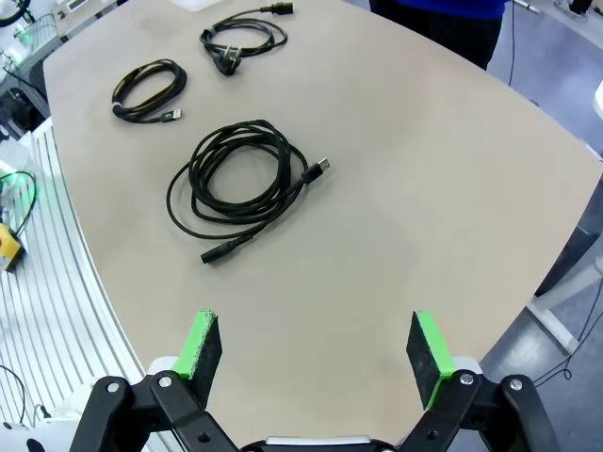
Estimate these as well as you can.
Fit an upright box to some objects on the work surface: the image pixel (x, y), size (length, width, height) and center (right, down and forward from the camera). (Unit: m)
- black power cord: [217, 146]; [0.162, 0.158, 0.028]; [-0.082, -0.056, 0.382] m

